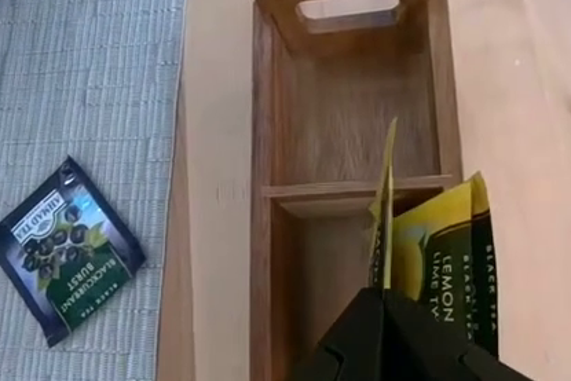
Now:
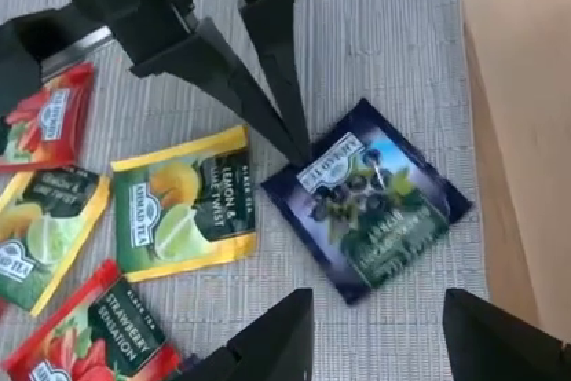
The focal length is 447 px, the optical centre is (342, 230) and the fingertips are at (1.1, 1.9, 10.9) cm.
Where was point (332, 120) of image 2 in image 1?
[48, 174]
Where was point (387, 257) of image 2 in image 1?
[81, 302]
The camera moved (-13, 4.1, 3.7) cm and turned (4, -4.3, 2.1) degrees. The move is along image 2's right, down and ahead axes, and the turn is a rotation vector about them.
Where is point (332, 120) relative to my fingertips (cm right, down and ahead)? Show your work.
In image 1: (48, 174)
Lens distortion: small
With the camera's turn undone = (48, 174) rotated by (-4, 4.3, -2.1) degrees = (94, 217)
Disparity in x = 94 - 332 = -238 px
Pixels from centre = 94 - 342 = -248 px
Depth = (focal length * move right - pixels from centre * move ahead) / disparity = (447 * (-13) - (-248) * 3.7) / (-238) = (-5811 - (-917.6)) / (-238) = -4893.4 / (-238) = 20.6 cm
Right of the camera = (x - centre x) * depth / focal length = (332 - 342) * 20.6 / 447 = -0.5 cm
Down from the camera = (y - centre y) * depth / focal length = (120 - 230) * 20.6 / 447 = -5.1 cm
Offset = (right, down, depth) - fingertips = (-0.5, -5.1, 20.6) - (1.1, 1.9, 10.9) = (-1.6, -7.0, 9.7) cm
Would the fingertips close on that exact spot? no
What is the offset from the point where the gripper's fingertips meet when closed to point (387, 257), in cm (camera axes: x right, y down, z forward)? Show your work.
In image 1: (81, 302)
Lens distortion: small
With the camera's turn undone = (81, 302) rotated by (-4, 4.3, -2.1) degrees = (124, 340)
Disparity in x = 124 - 387 = -263 px
Pixels from centre = 124 - 342 = -218 px
Depth = (focal length * move right - pixels from centre * move ahead) / disparity = (447 * (-13) - (-218) * 3.7) / (-263) = (-5811 - (-806.6)) / (-263) = -5004.4 / (-263) = 19.0 cm
Right of the camera = (x - centre x) * depth / focal length = (387 - 342) * 19.0 / 447 = 1.9 cm
Down from the camera = (y - centre y) * depth / focal length = (257 - 230) * 19.0 / 447 = 1.1 cm
Offset = (right, down, depth) - fingertips = (1.9, 1.1, 19.0) - (1.1, 1.9, 10.9) = (0.8, -0.8, 8.1) cm
Would the fingertips close on that exact spot? no
